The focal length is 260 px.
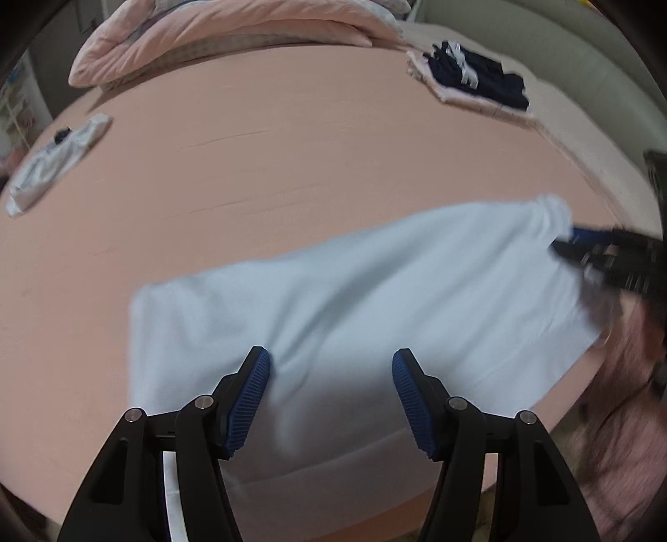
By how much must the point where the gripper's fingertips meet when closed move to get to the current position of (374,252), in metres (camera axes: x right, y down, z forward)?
(0.026, -0.053, 0.017)

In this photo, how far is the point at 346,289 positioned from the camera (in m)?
0.139

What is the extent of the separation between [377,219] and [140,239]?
194 millimetres

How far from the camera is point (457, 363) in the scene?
12.8 centimetres

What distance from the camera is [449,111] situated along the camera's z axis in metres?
0.292

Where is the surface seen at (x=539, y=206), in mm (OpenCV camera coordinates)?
(202, -74, 177)

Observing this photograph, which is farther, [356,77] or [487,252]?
[356,77]

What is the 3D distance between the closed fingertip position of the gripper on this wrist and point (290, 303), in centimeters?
3.1

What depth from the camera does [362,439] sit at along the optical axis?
0.115m

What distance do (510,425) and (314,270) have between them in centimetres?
12.0

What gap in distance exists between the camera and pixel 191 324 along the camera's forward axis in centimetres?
12.9

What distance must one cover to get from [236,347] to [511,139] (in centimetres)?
45.9

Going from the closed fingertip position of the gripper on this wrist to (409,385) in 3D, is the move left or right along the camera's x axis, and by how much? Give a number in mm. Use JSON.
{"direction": "right", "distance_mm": 32}

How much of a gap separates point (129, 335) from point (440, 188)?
0.913ft

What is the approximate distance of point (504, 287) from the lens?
0.484ft

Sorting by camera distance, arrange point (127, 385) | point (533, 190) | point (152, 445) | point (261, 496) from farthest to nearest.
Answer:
point (533, 190) → point (127, 385) → point (261, 496) → point (152, 445)

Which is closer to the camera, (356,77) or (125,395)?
(125,395)

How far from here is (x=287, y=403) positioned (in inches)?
4.60

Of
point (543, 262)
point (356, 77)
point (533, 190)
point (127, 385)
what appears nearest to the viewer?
point (127, 385)

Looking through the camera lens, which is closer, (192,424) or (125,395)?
(192,424)

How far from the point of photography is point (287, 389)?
0.119m

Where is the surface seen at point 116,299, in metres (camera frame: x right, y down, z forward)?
(-0.161, 0.012, 0.145)

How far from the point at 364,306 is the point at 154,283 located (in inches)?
5.72

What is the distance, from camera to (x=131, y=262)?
6.24 inches

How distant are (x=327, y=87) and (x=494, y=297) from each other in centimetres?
34.6

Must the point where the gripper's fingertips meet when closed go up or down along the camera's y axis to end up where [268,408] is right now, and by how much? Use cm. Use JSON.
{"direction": "down", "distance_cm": 2.8}

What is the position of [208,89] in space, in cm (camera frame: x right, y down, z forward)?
(-20.0, -32.0, 29.9)
